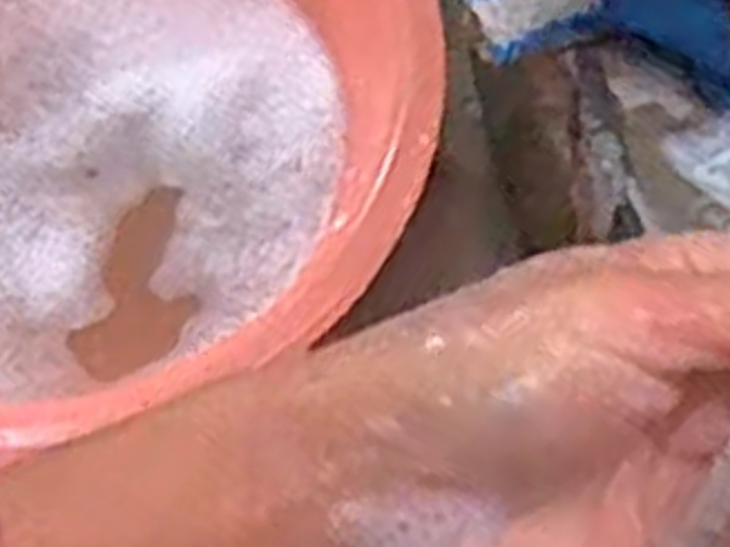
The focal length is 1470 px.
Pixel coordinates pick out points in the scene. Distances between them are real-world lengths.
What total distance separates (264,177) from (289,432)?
0.563m

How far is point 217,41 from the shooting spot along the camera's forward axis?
34.30 inches

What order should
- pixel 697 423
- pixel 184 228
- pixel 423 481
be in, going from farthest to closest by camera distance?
1. pixel 184 228
2. pixel 697 423
3. pixel 423 481

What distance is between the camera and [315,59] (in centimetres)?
86.7

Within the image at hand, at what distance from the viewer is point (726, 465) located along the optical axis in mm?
301

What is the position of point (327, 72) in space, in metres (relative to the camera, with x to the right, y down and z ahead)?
(-0.022, -0.119, 0.866)

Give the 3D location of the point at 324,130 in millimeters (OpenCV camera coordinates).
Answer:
(-24, -84, 857)

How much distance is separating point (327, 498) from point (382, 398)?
23mm

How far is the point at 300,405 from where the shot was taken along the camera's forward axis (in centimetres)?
29.6

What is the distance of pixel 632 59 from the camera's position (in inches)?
30.08

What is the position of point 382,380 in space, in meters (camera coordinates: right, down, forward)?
(0.003, 0.021, 0.293)

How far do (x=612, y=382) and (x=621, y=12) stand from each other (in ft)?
1.647

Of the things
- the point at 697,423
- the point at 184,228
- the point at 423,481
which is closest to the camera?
the point at 423,481

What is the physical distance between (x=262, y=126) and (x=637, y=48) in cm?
22.2

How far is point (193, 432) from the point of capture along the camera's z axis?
30.2 cm

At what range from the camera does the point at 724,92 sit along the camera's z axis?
76.2 centimetres

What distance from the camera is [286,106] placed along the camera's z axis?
857 millimetres

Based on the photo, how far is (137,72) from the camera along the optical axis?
875 mm

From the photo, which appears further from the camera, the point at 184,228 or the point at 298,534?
the point at 184,228

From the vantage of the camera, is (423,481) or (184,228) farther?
(184,228)

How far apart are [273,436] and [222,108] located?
1.894 feet

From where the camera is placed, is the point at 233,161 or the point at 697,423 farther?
the point at 233,161

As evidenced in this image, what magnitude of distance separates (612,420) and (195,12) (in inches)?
25.40
